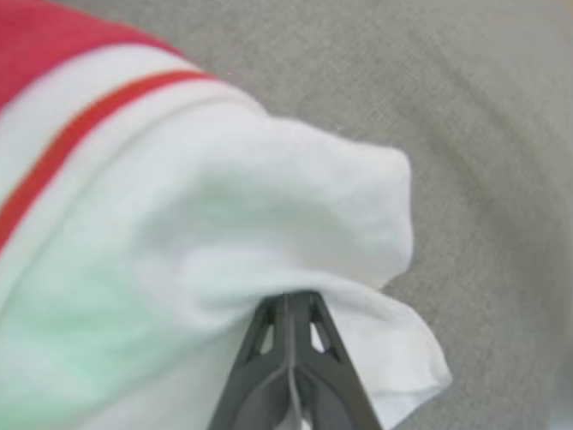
(1) So how far is the spot at (271, 30) from the spot at (543, 253)? [centimetres] A rough figure will do.
Solution: 15
(2) I want to know how far the spot at (543, 253) is from the camera. [centimetres] A rough figure will do.
Solution: 18
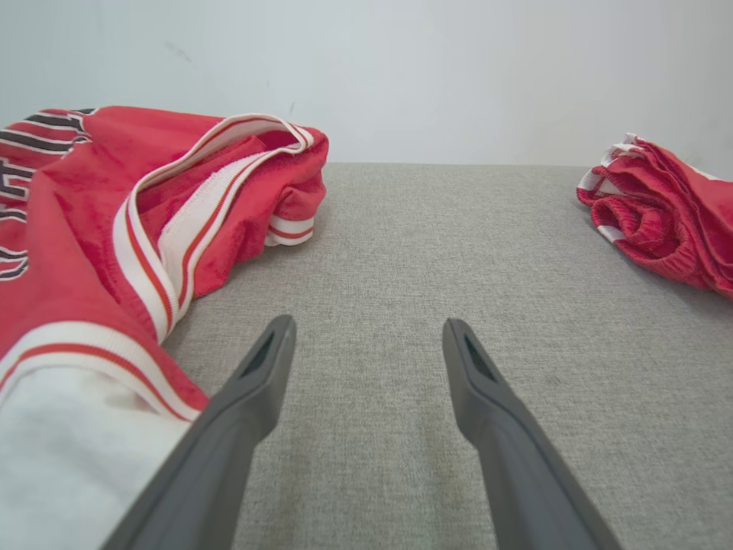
(3) So how far is the spot at (279, 301) from the spot at (124, 143)? [centimetres] A rough figure will do.
Solution: 13
(4) I want to know how far the spot at (124, 143) is from the camera. [centimetres] A rough figure will do.
Solution: 22
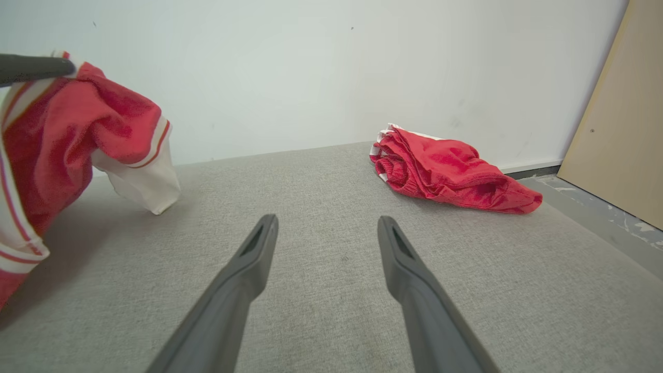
(5) So how far is the spot at (556, 155) from the spot at (462, 205)? [centimetres] A rough figure will do.
Solution: 103
(6) I want to know how far the spot at (462, 205) is from the camera. [centimetres] A rough figure will do.
Solution: 27
